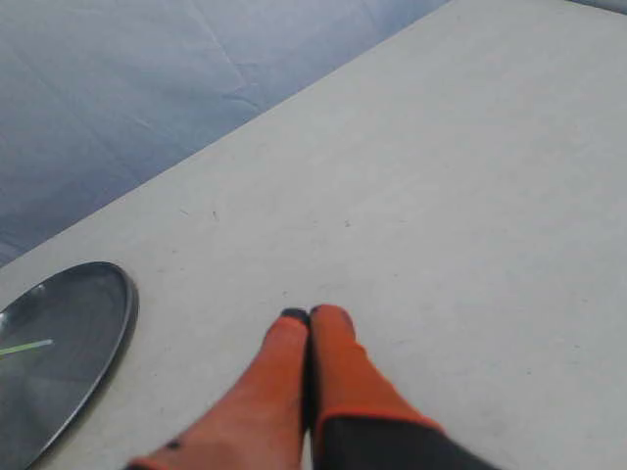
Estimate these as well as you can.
Question: The plate at pixel (125, 299) is how far from the camera?
Answer: Approx. 19.0 inches

Question: Depth reading at the spot at pixel (619, 272)?
Answer: Approx. 11.2 inches

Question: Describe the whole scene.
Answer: A pale, mostly bare surface fills most of the view, with a bluish-grey sheet-like backdrop behind it. A dark round dish holding a thin green item is partly visible at the left edge. Orange and black gripper fingers reach in from the bottom.

Question: Say whether the spot at pixel (278, 106) is located less than 50 inches from the camera that shot this.
Answer: Yep

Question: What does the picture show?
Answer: Orange and black gripper fingers are over a pale surface, with a dark dish holding a thin green item at the left.

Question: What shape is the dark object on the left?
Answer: It looks round, with a raised rim, though part of it is out of view.

Question: Say the depth of the spot at pixel (274, 302).
Answer: Approx. 15.6 inches

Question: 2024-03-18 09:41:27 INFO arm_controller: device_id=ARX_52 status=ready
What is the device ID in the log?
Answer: ARX_52

